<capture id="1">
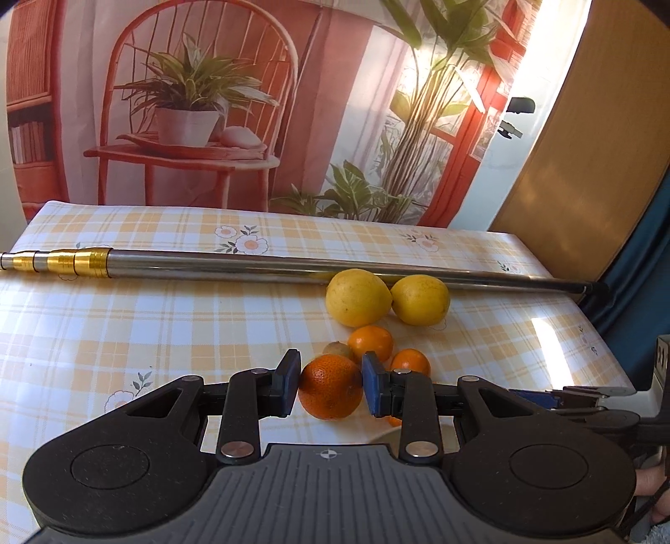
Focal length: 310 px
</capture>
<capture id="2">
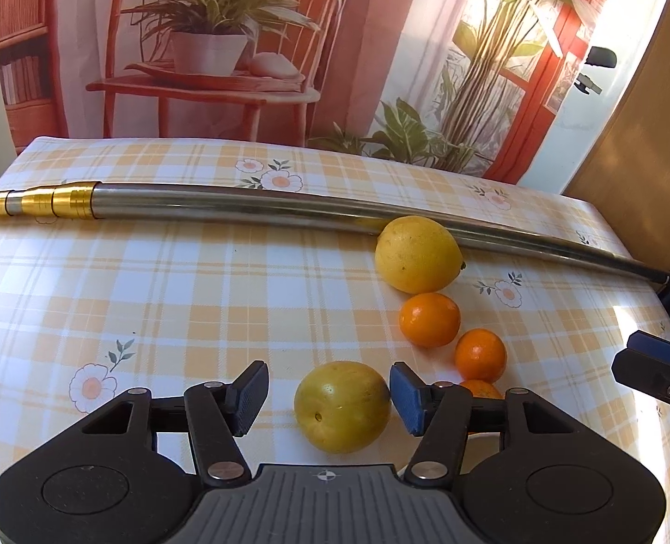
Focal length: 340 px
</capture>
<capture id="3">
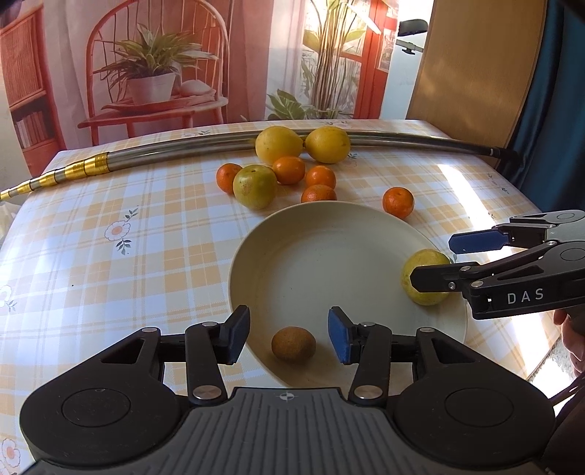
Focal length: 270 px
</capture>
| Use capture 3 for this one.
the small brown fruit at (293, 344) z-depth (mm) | 162 |
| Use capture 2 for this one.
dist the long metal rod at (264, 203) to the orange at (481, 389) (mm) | 190 |
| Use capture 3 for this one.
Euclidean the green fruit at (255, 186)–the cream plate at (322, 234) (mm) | 80 |
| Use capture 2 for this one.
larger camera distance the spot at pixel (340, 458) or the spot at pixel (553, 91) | spot at pixel (553, 91) |
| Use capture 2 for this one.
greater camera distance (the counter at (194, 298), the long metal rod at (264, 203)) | long metal rod |
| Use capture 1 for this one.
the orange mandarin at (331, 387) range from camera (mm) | 133 |
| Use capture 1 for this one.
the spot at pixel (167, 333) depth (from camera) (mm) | 238 |
